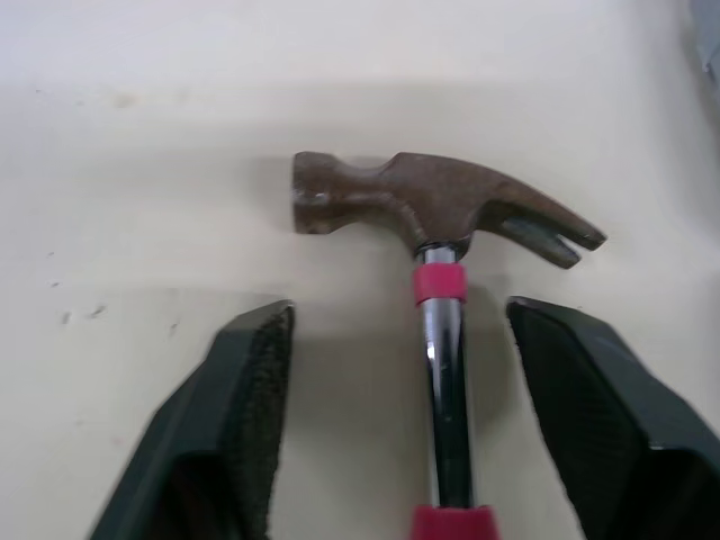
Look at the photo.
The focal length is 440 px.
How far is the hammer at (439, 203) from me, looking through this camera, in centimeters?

10.1cm

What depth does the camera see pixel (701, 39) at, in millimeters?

132mm

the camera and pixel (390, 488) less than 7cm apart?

nope

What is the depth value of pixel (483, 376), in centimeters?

9.7cm

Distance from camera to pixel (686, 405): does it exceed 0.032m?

yep

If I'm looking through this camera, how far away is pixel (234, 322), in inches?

3.6in

